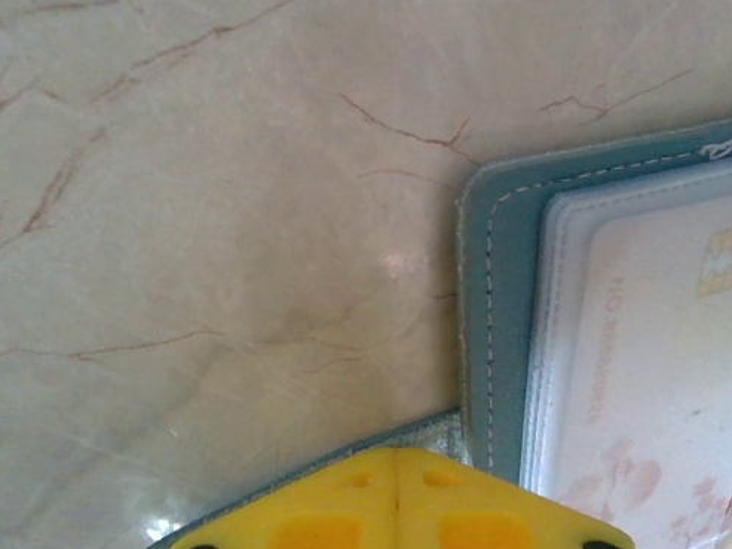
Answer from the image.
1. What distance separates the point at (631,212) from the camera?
About 79 mm.
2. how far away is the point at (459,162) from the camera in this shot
It's roughly 76 mm from the lens.
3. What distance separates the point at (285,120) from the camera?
That's 66 mm.
